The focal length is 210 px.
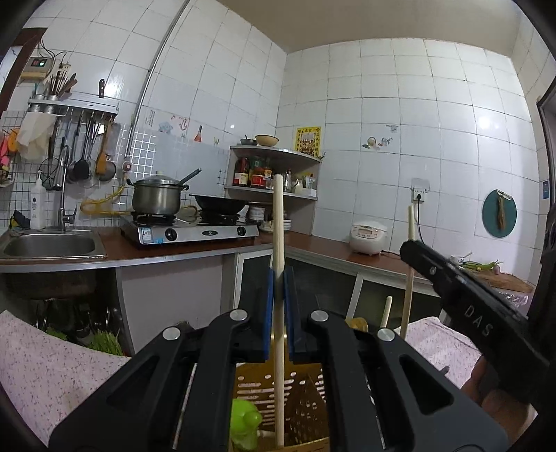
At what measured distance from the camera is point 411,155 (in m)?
1.318

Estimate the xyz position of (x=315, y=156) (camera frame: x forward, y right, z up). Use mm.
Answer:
(1785, 322, 566)

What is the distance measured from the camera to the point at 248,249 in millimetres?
1102

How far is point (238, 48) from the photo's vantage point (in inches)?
55.79

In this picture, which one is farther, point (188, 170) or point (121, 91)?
point (188, 170)

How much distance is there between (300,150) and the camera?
1.870m

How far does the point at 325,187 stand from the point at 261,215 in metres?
0.577

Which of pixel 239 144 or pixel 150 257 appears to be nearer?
pixel 150 257

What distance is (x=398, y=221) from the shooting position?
139.5 cm

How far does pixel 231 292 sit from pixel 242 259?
0.192 m

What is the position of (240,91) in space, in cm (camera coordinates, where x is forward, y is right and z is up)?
(158.5, -31.6, 111.3)

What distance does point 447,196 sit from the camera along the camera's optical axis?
117.0 centimetres

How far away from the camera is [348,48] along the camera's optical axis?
1533 millimetres

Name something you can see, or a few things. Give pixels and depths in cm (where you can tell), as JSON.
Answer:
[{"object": "yellow slotted holder", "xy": [306, 399], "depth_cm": 14.7}, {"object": "pale wooden chopstick", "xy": [278, 222]}]

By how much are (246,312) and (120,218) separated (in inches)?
48.67

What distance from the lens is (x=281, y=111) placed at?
6.530 ft

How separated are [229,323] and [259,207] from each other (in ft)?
5.644

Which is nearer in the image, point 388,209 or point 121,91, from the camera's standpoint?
point 121,91
